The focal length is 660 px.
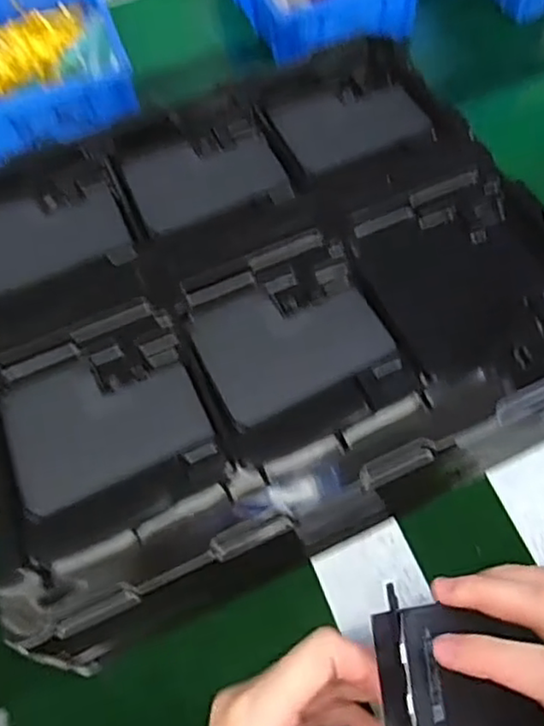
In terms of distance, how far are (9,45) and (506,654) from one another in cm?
59.1

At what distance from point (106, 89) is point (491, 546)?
412 mm

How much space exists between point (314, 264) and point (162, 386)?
0.106m

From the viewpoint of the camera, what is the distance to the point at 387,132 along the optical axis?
40.5 cm

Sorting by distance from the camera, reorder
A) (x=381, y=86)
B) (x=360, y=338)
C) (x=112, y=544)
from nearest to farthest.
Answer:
(x=112, y=544) < (x=360, y=338) < (x=381, y=86)

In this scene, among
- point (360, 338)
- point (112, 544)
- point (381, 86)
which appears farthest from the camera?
point (381, 86)

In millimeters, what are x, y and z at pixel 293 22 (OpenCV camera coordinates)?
(17, -276, 507)

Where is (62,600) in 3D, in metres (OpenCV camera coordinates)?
(-0.087, 0.097, 0.290)

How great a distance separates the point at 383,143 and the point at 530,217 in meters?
0.102

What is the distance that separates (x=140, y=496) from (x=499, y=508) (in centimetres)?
19.8

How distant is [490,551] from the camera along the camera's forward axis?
1.201 feet

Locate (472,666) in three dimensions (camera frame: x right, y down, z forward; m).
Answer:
(0.073, 0.108, 0.251)

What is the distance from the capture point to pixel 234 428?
32.4cm

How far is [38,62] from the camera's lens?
53.8 centimetres

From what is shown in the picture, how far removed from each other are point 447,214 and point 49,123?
316 millimetres

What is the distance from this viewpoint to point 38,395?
0.339 metres

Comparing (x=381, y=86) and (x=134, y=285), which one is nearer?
(x=134, y=285)

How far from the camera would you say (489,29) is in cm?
58.8

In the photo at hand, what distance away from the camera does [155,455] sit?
0.323 metres

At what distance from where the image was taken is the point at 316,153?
0.399 metres

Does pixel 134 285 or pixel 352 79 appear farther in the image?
pixel 352 79

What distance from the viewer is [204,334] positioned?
1.139 ft

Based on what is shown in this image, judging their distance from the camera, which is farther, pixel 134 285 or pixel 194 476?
pixel 134 285
